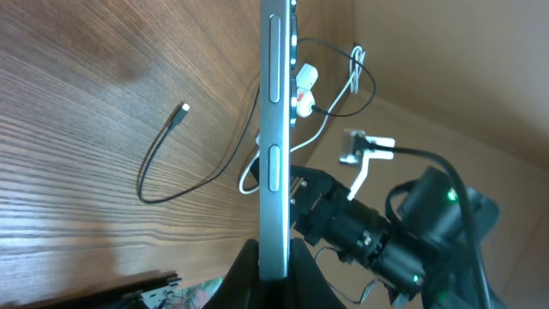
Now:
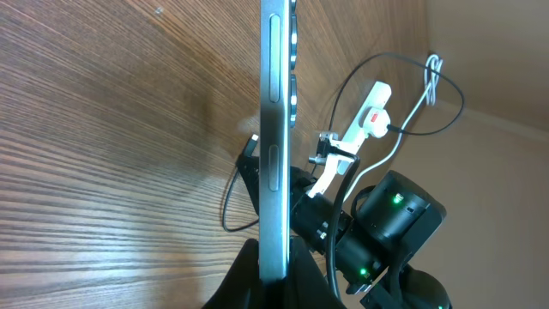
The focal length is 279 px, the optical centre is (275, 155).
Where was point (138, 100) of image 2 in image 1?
[36, 45]
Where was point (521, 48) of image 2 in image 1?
[424, 48]
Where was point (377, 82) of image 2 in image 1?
[305, 65]
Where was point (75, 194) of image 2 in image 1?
out of view
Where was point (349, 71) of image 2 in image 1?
hidden
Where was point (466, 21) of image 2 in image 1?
[384, 18]
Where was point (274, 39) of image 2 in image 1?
moved
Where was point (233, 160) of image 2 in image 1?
[157, 127]
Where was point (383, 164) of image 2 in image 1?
[309, 144]
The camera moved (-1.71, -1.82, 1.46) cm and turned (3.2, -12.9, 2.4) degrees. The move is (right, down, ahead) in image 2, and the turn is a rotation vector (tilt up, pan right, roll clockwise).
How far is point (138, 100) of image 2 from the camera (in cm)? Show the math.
Match in image 1: (36, 45)
Lens distortion: small
Without the rotation = (36, 45) rotated by (-3.2, 12.9, -2.4) degrees = (128, 84)
Disparity in y = 84 − 100 = -16 px
Pixels from centre = 84 − 155 = -71 px
Depth = (focal length × move down − pixels from centre × move ahead) ÷ disparity = (279 × (-1.82) − (-71) × 1.46) ÷ (-16) = (-507.78 − (-103.66)) ÷ (-16) = -404.12 ÷ (-16) = 25.3 cm
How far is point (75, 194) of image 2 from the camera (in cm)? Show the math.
Match in image 1: out of view, so can't triangulate
Depth ≈ 24.1 cm
